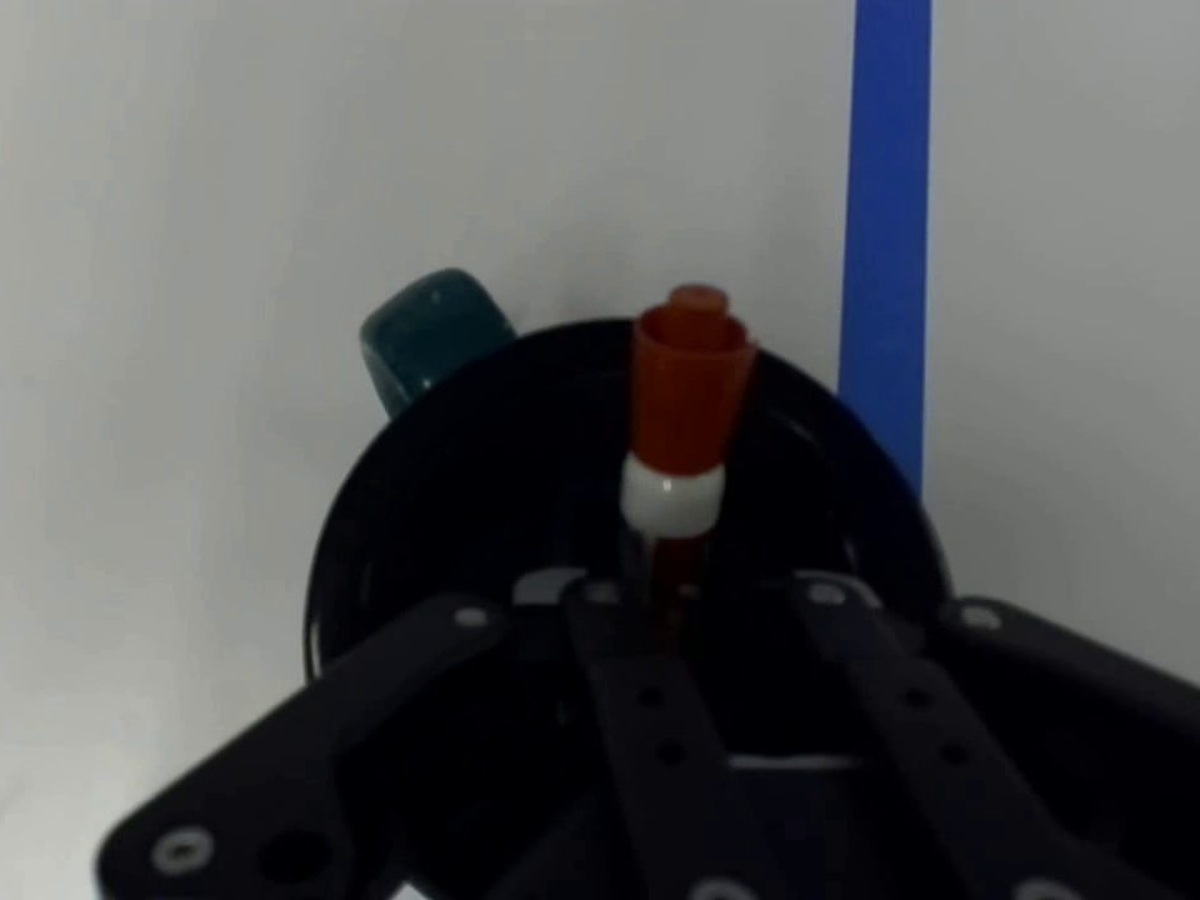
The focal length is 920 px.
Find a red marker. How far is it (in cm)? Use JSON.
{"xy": [689, 400], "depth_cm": 13.0}
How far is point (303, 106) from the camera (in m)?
0.275
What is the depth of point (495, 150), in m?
0.270
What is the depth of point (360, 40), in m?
0.280
